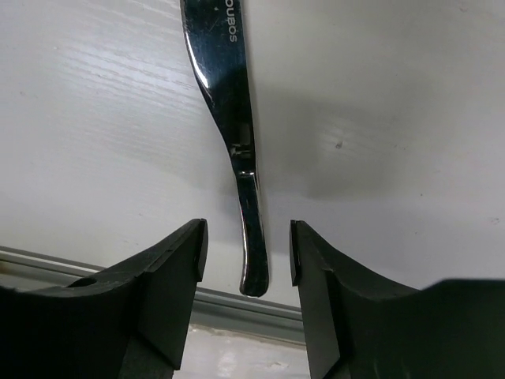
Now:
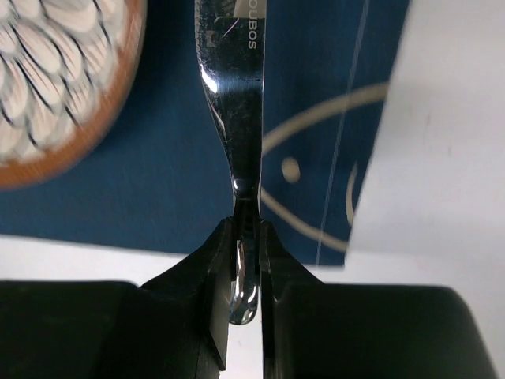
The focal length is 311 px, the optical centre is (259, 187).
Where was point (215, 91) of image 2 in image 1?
moved
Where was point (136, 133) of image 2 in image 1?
out of view
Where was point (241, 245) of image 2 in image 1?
moved
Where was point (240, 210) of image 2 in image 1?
moved
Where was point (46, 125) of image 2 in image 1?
out of view
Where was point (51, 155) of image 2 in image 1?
out of view
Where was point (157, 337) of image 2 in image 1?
on the gripper
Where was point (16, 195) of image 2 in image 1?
out of view
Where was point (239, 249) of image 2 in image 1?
moved
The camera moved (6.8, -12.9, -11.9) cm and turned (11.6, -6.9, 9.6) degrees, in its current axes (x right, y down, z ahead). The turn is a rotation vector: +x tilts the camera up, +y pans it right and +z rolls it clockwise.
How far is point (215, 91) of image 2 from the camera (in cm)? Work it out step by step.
Match in image 1: it moved, so can't triangulate
Depth: about 11.2 cm
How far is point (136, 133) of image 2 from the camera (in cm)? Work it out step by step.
Match in image 1: out of view, so can't triangulate
Depth: about 17.4 cm
